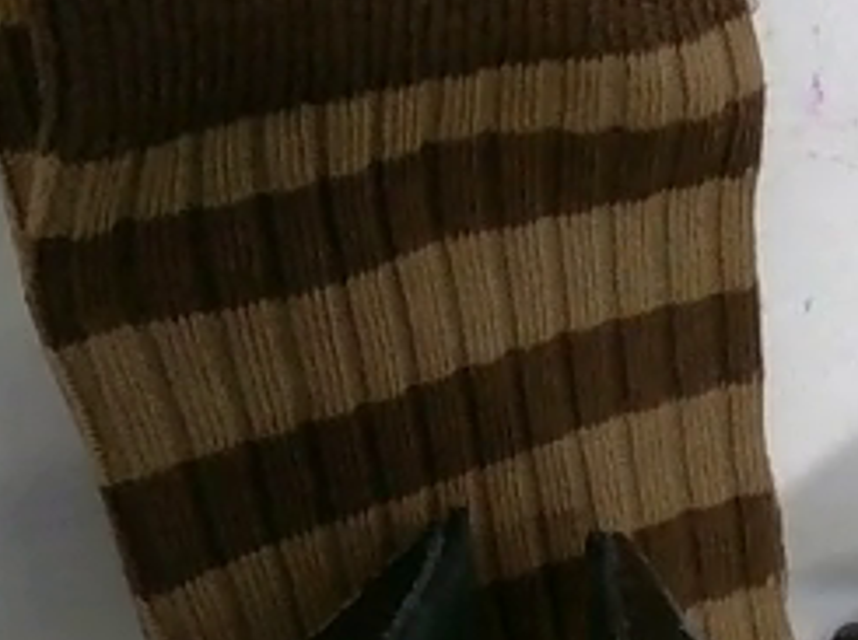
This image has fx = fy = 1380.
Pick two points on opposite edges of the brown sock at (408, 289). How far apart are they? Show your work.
True span ≈ 7.6 cm
Endpoints: (45, 345), (752, 237)
Apparent span = sqrt((752 - 45)^2 + (345 - 237)^2) = 715 px
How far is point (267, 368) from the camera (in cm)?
13.4
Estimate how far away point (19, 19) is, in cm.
11.3
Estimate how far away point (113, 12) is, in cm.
11.2
